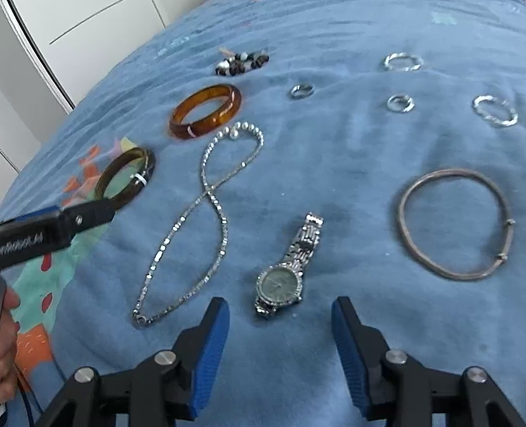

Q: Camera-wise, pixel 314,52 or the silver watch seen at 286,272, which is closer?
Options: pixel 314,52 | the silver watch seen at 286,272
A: the silver watch seen at 286,272
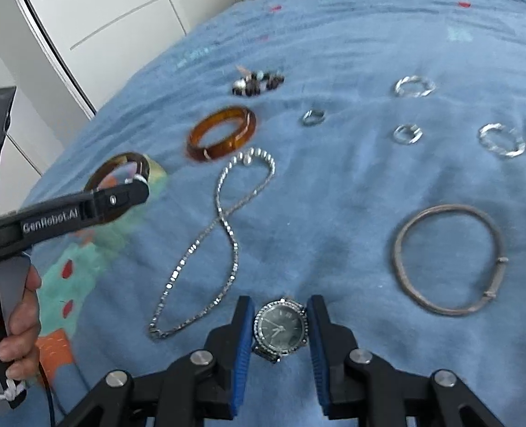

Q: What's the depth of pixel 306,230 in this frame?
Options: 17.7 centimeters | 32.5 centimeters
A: 17.7 centimeters
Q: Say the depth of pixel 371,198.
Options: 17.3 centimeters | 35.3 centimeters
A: 17.3 centimeters
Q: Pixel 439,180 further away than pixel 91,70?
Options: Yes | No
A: No
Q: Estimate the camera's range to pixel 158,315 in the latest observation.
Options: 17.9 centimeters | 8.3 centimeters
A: 17.9 centimeters
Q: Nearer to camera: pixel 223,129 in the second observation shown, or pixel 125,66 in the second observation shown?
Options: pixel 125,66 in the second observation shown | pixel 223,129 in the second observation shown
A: pixel 223,129 in the second observation shown
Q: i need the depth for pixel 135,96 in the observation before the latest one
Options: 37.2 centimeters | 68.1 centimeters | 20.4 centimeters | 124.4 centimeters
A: 37.2 centimeters
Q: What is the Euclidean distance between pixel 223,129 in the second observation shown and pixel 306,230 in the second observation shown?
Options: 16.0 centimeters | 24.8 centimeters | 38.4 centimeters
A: 16.0 centimeters
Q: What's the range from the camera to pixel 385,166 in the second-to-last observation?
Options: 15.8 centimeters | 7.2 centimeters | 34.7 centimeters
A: 15.8 centimeters
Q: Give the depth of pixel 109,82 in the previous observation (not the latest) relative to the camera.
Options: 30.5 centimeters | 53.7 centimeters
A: 53.7 centimeters
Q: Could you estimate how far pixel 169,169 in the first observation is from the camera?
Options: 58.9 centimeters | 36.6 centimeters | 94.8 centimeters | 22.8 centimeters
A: 22.8 centimeters
